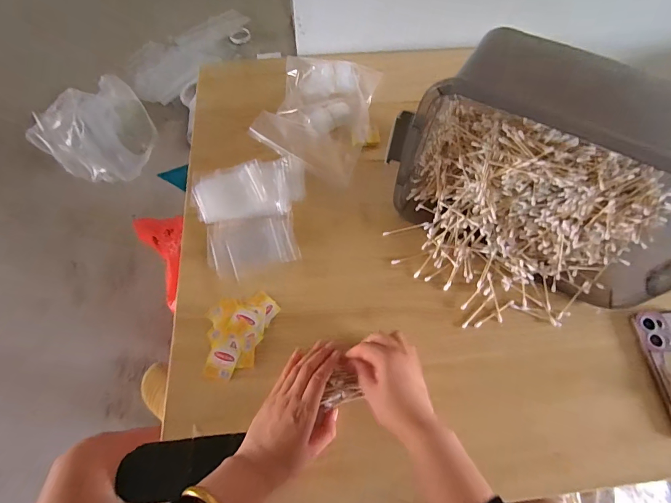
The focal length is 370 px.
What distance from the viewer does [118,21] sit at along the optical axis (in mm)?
1670

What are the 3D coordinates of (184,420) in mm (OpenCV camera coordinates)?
(-188, 212, 484)

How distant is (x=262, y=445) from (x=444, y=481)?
19.6cm

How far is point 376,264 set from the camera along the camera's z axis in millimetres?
568

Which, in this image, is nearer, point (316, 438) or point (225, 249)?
point (316, 438)

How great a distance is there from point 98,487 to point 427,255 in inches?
20.02

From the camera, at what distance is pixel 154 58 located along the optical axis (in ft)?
4.919

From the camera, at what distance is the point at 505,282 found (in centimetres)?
53.5

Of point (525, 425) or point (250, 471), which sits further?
point (525, 425)

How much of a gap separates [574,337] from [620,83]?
0.329m

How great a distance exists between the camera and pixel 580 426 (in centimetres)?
46.5

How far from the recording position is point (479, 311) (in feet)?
1.740

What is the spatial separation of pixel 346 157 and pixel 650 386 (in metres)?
0.550

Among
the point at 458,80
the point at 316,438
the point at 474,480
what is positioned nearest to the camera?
the point at 474,480

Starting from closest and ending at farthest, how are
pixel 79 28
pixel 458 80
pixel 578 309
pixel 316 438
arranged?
pixel 458 80
pixel 316 438
pixel 578 309
pixel 79 28

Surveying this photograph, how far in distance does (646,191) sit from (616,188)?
38mm

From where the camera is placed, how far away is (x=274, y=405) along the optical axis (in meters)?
0.458

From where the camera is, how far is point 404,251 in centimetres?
57.0

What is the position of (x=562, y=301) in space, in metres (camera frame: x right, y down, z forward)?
(0.330, 0.073, 0.531)

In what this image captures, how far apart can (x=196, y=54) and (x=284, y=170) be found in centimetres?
127.6

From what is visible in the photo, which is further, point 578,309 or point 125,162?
point 125,162

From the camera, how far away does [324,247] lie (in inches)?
22.89

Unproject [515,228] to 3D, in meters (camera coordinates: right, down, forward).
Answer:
(0.266, -0.034, 0.537)
